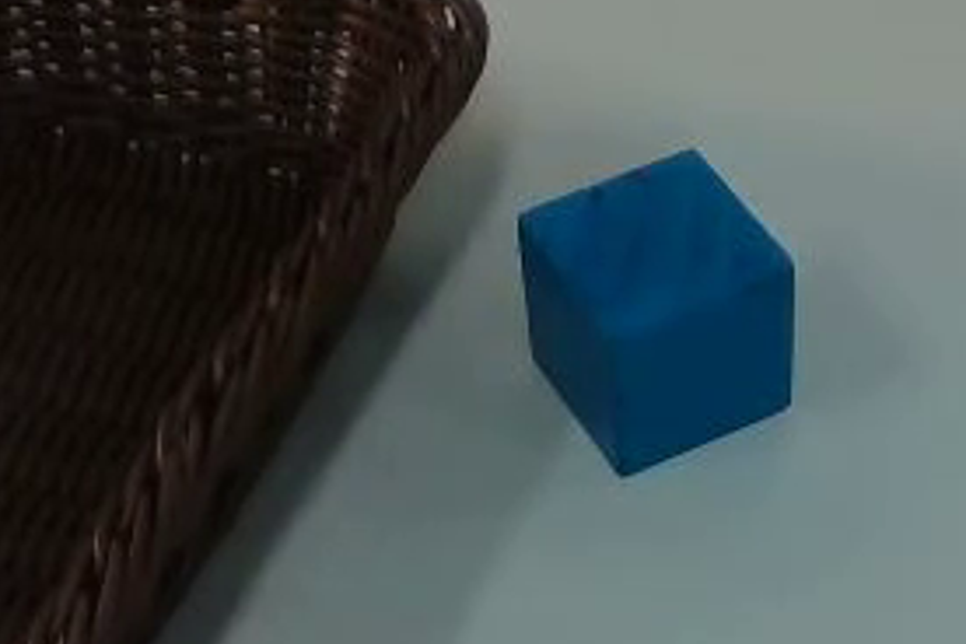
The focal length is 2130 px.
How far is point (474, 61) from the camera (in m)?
0.508
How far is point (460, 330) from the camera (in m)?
0.544
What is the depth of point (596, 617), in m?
0.482
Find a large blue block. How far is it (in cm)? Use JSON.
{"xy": [656, 274], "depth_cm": 48.4}
